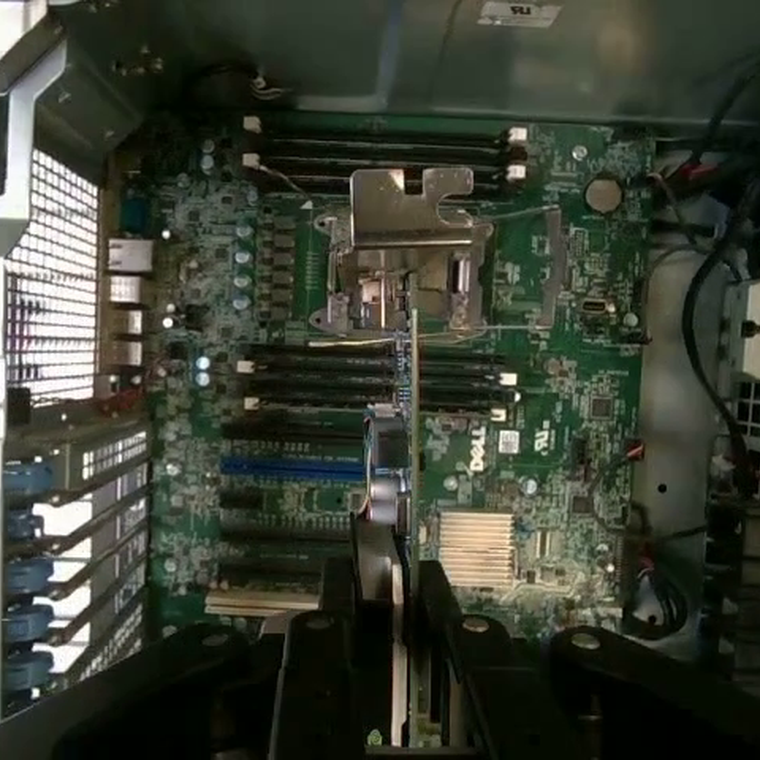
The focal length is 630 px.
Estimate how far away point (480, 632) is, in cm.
10.5
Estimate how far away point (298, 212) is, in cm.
35.9
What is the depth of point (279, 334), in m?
0.364
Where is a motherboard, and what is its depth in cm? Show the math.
Position in the image: (279, 331)
Edge pixels: (148, 370), (639, 379)
Apparent size = √((639 − 148)² + (379 − 370)²) = 491 px
Actual size ≈ 28.5 cm
Depth = focal length × actual size ÷ apparent size = 630 × 28.5 ÷ 491 = 36.6 cm
